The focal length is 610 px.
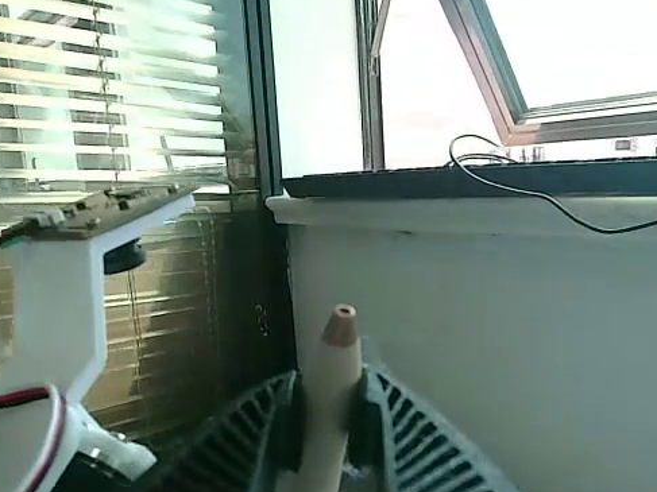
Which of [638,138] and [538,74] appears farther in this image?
[538,74]

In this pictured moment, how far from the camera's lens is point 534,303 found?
1.629 feet

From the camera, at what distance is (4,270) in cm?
63.2

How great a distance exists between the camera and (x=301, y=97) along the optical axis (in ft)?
2.642

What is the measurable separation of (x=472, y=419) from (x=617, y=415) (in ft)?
0.483

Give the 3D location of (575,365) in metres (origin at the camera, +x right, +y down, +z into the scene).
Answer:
(0.197, 0.096, 0.474)

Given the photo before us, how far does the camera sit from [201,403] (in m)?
0.737

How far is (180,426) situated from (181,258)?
0.201m

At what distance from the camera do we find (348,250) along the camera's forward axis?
0.677m

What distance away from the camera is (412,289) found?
23.92 inches

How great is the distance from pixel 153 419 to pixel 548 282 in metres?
0.474

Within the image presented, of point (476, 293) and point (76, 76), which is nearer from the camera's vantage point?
point (476, 293)

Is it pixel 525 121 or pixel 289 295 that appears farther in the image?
pixel 525 121

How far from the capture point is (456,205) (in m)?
0.502

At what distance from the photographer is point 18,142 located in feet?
2.067

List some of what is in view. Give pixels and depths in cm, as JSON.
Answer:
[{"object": "beige pen", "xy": [320, 473], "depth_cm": 12.3}]

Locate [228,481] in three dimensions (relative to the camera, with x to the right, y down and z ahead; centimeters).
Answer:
(-1.5, 3.6, 9.3)

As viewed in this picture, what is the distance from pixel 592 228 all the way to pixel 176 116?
49.8 cm
